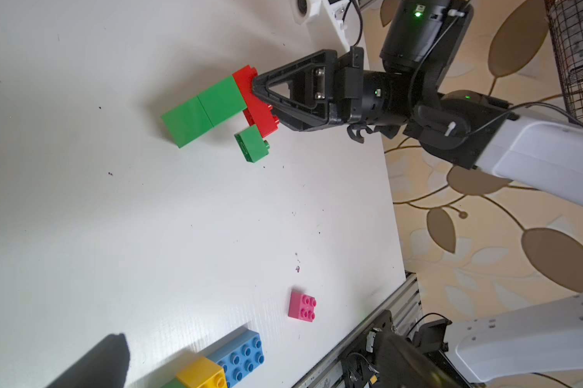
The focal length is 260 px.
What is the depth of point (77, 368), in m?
0.074
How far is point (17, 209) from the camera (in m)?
0.184
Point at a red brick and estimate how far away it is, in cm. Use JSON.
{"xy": [259, 110], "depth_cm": 26.9}
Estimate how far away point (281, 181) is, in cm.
37.7
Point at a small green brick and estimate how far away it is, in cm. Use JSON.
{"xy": [252, 143], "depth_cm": 26.6}
